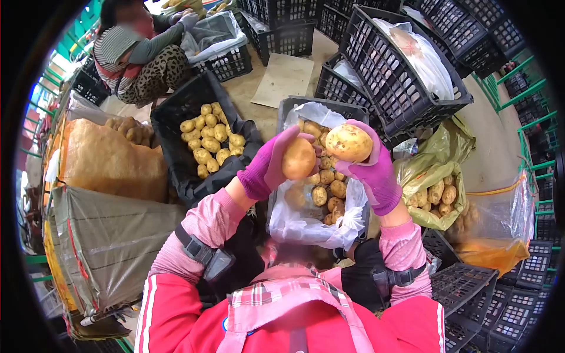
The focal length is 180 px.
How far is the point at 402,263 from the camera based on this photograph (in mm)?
269

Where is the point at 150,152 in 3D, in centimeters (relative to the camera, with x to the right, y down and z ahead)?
(-61.3, -16.6, 60.5)

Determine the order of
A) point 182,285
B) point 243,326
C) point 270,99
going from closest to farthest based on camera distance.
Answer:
point 243,326
point 182,285
point 270,99

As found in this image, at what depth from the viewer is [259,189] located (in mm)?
301

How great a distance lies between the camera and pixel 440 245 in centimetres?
60.5

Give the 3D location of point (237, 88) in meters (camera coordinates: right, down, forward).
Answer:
(-0.310, -0.590, 0.899)

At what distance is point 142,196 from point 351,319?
2.545 ft

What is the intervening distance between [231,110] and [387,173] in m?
0.563

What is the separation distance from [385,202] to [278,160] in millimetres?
188

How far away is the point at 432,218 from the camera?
0.483 meters

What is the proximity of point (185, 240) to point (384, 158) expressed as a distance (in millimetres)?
355

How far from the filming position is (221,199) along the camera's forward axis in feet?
0.944

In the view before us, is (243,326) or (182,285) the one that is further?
(182,285)

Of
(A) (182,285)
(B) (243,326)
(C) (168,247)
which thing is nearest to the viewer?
(B) (243,326)

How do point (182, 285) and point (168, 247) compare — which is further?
point (168, 247)

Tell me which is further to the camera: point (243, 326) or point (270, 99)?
point (270, 99)

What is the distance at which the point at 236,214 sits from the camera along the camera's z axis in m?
0.301

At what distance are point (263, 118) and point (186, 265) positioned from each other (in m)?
0.806

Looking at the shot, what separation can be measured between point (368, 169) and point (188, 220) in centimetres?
31.0

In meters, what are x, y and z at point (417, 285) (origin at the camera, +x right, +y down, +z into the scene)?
(0.242, 0.182, 0.246)

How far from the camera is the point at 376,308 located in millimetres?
371

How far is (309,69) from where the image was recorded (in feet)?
2.912

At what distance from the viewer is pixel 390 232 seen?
0.280 meters
